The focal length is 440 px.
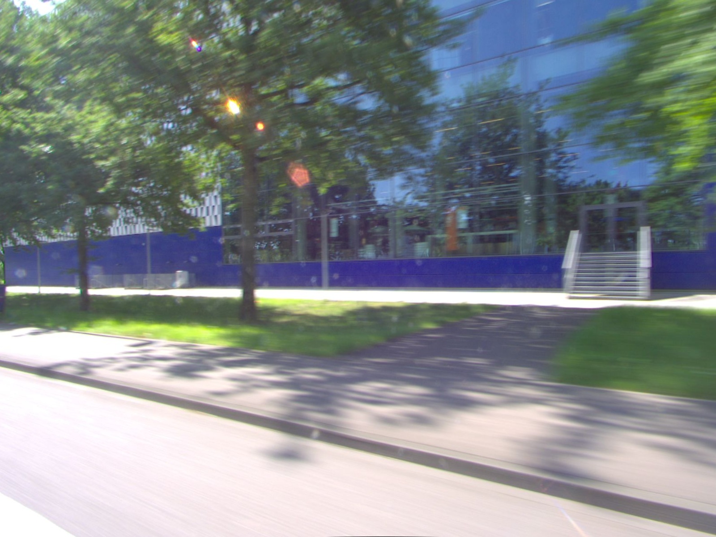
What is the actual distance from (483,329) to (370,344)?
3233 millimetres

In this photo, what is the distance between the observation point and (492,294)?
20.9 m

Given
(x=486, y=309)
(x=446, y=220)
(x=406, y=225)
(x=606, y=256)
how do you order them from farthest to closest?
(x=406, y=225), (x=446, y=220), (x=606, y=256), (x=486, y=309)

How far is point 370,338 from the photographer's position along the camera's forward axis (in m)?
8.27

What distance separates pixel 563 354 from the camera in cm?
666

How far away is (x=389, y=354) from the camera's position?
7.45 meters

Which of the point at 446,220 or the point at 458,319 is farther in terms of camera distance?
the point at 446,220

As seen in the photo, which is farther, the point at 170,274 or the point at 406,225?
the point at 406,225

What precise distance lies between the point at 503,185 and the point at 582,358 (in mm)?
27279

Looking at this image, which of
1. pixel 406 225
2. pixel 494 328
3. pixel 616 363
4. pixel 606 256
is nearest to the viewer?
pixel 616 363

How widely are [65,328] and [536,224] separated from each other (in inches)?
1256

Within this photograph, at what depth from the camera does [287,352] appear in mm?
7848

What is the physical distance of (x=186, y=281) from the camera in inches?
1433

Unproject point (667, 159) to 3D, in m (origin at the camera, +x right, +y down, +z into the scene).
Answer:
(5.92, -1.99, 8.14)

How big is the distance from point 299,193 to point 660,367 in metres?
15.7

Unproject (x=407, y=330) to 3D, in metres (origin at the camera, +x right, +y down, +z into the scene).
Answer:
(1.13, 1.33, 9.72)

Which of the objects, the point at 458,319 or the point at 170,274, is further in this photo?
the point at 170,274

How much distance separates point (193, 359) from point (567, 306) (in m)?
12.6

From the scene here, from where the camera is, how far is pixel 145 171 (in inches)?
758

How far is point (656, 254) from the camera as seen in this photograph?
19.4m

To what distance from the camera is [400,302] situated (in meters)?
17.8

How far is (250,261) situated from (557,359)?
10006mm

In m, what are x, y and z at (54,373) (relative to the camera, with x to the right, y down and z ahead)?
(-4.77, 1.60, 7.14)
